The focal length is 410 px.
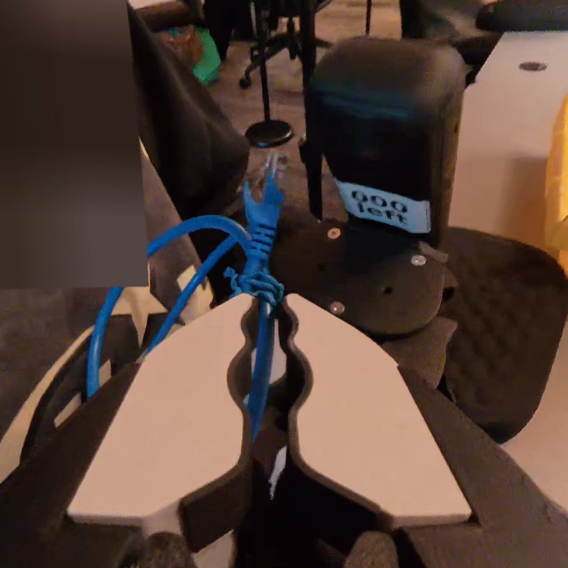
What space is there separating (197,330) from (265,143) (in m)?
2.070

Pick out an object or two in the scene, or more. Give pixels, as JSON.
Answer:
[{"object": "blue cord", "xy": [260, 253]}]

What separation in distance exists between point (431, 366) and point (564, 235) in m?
0.216

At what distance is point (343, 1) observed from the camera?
3478 millimetres

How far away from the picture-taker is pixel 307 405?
0.082 m

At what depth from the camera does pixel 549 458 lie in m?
0.230

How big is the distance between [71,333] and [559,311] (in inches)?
12.15

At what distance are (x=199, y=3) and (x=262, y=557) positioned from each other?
21.62 inches

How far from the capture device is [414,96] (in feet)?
0.380

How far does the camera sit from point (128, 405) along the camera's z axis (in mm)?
80

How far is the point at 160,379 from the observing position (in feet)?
0.288

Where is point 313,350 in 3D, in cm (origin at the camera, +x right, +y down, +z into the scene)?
(0.7, 1.7, 9.9)

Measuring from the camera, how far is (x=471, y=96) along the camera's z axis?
56.3 centimetres

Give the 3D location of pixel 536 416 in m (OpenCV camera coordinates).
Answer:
(0.154, 0.083, 0.249)

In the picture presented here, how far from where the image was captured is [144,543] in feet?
0.186
